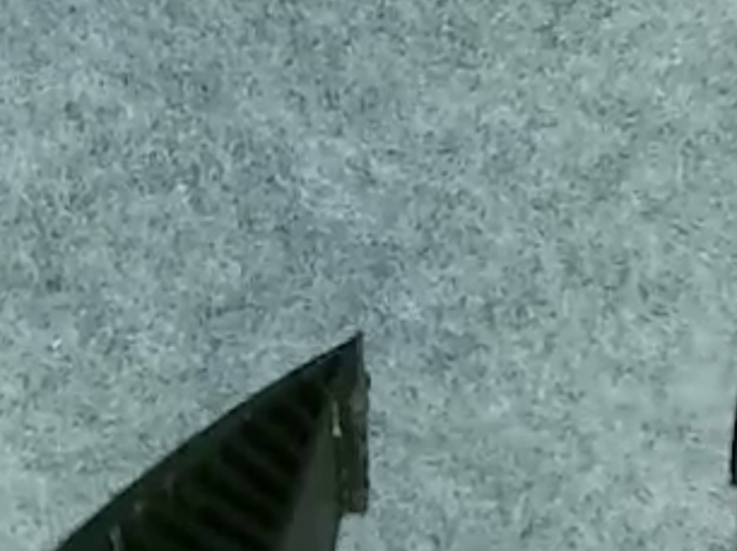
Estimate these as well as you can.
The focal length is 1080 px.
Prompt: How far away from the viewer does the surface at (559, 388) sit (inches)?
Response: I'd say 7.6 in.

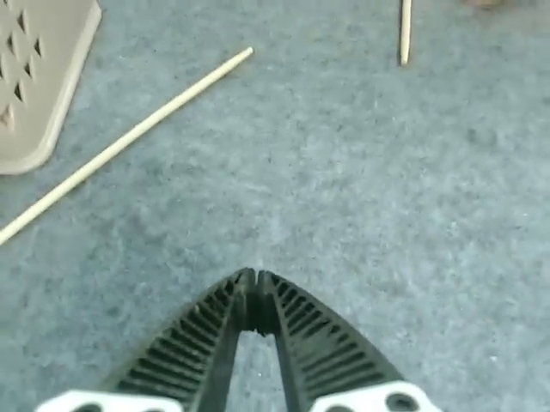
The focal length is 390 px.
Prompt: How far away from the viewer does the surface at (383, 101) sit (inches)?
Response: I'd say 9.3 in.

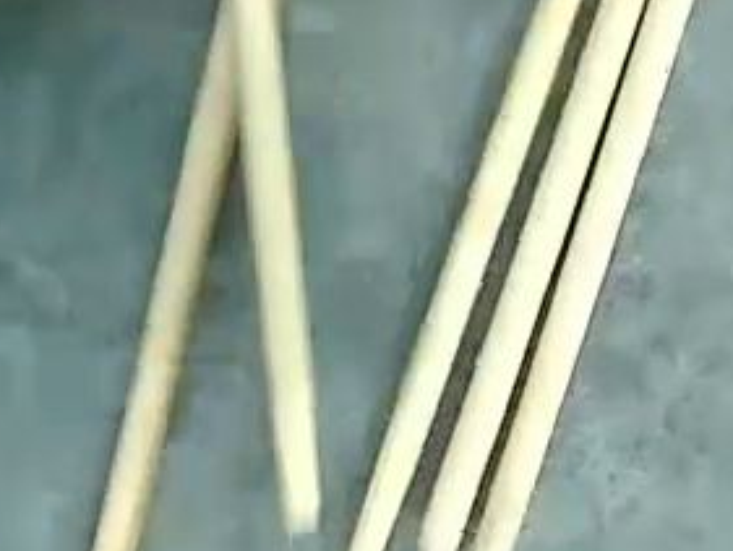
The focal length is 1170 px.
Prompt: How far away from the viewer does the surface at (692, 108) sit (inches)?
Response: I'd say 6.5 in.

